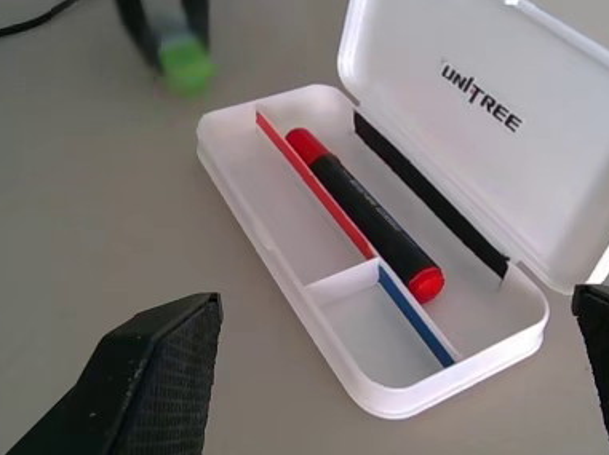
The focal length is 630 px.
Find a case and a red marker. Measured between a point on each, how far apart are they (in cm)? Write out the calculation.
Case: pixel (547, 142), depth ≈ 24.4 cm
Red marker: pixel (409, 262), depth ≈ 26.1 cm
Offset across the image ≈ 6.9 cm
Depth offset = 26.1 - 24.4 = 1.7 cm
Distance = √(offset across the image² + depth offset²) = √(6.9² + 1.7²) = 7.1 cm
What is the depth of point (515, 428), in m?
0.229
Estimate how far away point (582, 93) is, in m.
0.224
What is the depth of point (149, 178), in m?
0.325
